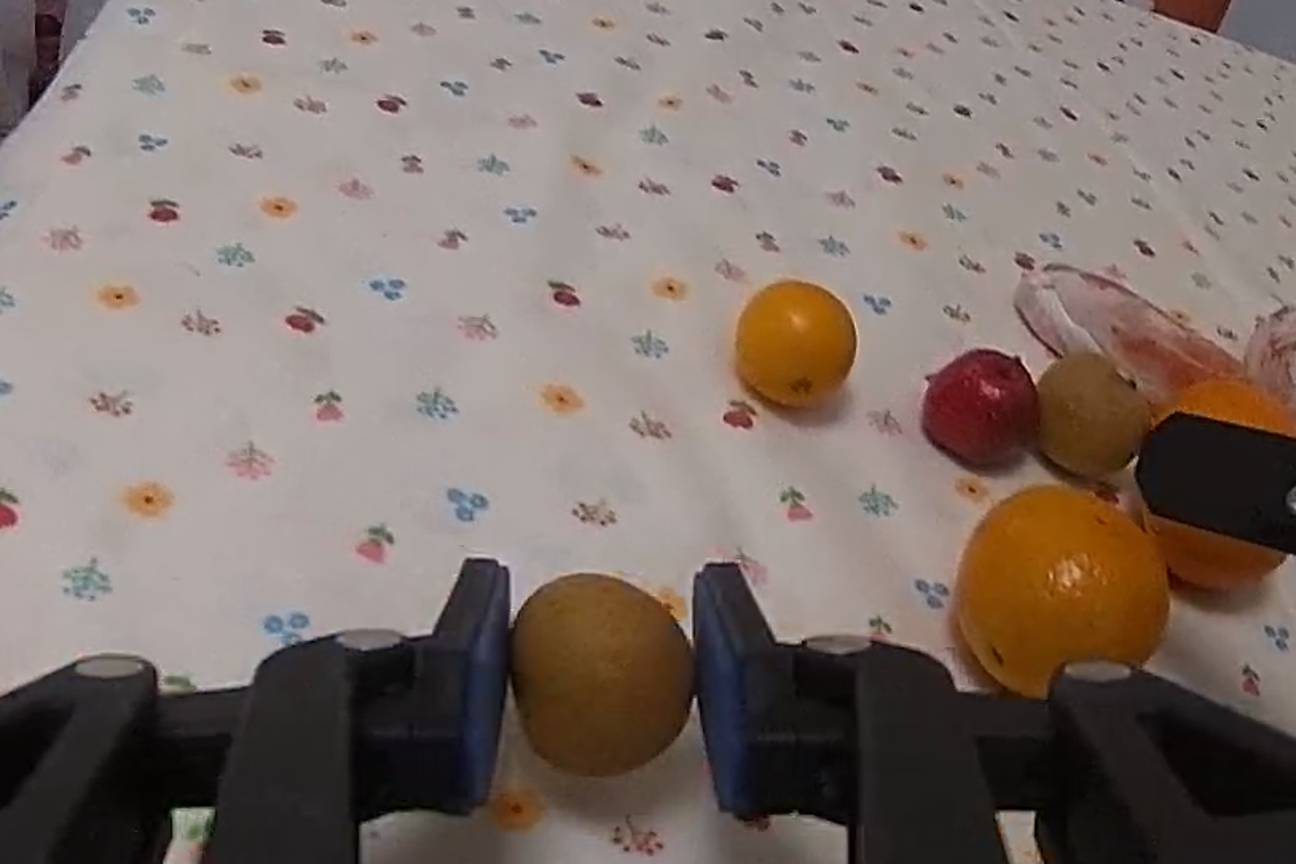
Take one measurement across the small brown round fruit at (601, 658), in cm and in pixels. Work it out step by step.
True span ≈ 2.5 cm
Opposite edges: (601, 574), (601, 775)
Span in pixels = 775 - 574 = 201 px
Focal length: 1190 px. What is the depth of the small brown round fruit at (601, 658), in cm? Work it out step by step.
Distance from the camera = focal length × true span / span in pixels = 1190 × 2.5 / 201 = 14.8 cm
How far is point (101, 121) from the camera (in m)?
0.264
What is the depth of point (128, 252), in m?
0.232
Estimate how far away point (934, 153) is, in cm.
35.8
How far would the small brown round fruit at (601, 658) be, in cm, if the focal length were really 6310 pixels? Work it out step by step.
Distance from the camera = focal length × true span / span in pixels = 6310 × 2.5 / 201 = 78.5 cm
